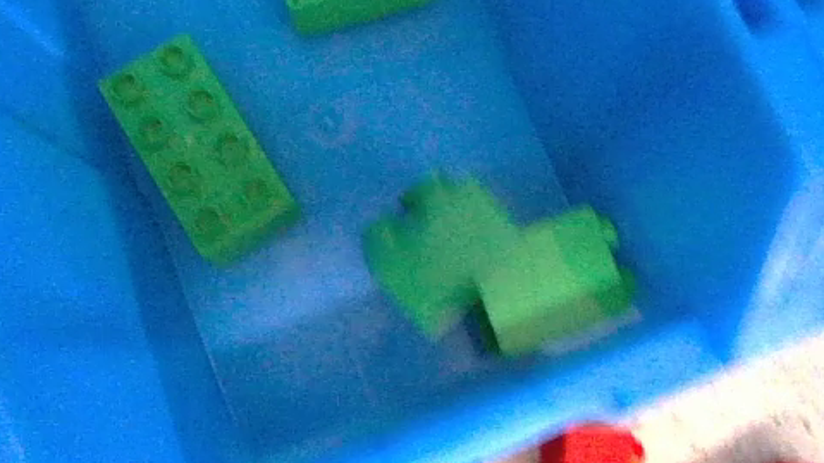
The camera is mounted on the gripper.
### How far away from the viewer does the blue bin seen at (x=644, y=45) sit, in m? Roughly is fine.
0.14

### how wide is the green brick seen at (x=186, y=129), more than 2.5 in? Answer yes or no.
no

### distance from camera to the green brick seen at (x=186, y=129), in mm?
197

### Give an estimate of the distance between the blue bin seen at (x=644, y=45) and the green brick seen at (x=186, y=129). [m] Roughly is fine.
0.13

